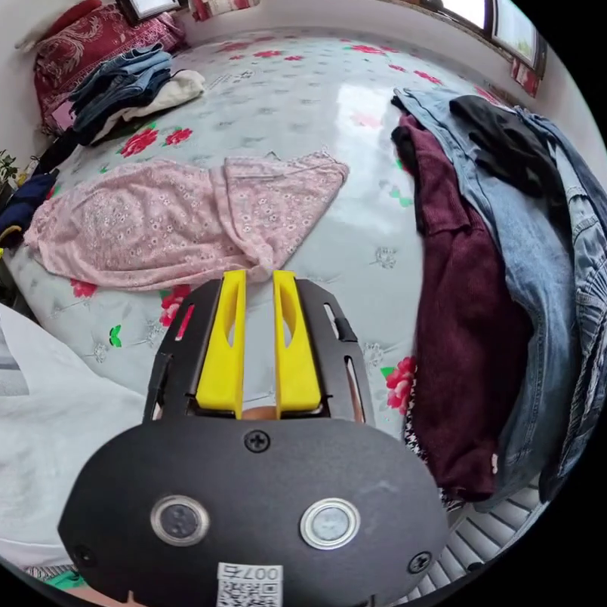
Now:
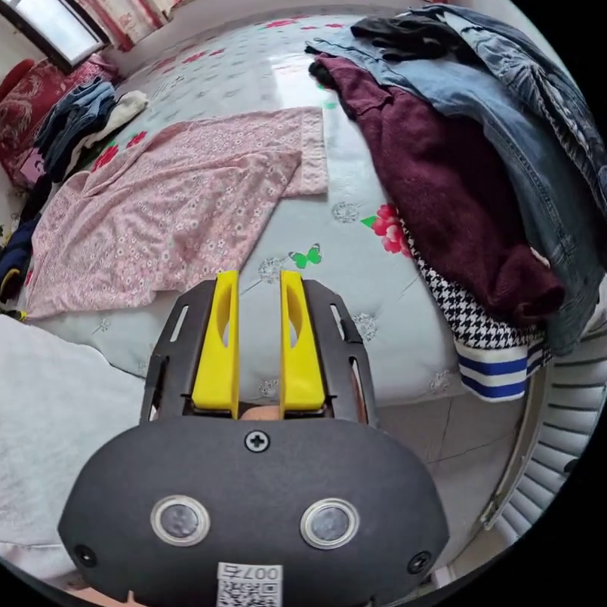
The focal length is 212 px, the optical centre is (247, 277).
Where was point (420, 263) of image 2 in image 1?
[409, 426]
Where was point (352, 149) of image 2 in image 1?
[406, 277]
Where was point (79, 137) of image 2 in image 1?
[119, 106]
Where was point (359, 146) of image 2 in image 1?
[414, 275]
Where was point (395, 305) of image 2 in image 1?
hidden
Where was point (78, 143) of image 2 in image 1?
[116, 112]
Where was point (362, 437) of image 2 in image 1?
on the gripper
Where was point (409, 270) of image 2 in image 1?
[396, 427]
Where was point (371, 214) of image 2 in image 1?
[391, 365]
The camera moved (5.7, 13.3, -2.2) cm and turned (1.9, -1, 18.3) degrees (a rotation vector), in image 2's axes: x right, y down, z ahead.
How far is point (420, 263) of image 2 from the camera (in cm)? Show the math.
In image 1: (409, 426)
Lens distortion: too large to triangulate
Depth ≈ 18.9 cm
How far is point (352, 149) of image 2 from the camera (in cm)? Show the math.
In image 1: (406, 277)
Lens distortion: too large to triangulate
Depth ≈ 26.9 cm
